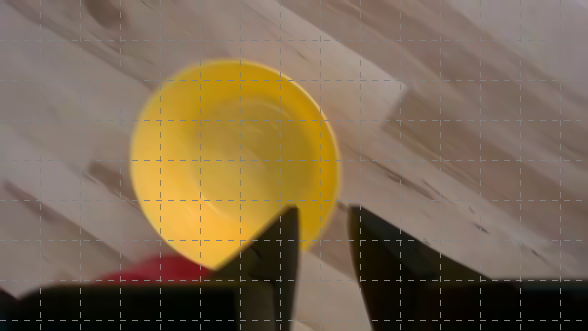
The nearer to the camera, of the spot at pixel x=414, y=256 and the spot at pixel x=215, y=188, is the spot at pixel x=414, y=256.
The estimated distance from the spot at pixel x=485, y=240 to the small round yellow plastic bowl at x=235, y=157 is 0.188 m.
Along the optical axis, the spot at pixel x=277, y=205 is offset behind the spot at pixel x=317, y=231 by 0.054 m.
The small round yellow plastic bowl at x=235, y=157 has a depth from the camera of 0.213 m.
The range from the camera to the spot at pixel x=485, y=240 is 0.211 m.
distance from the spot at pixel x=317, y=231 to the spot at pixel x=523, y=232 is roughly 0.156 m
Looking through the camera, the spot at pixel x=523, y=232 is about 0.207 m away.
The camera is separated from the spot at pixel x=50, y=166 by 0.233 m.
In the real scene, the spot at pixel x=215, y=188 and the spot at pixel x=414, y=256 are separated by 0.169 m, point to point.
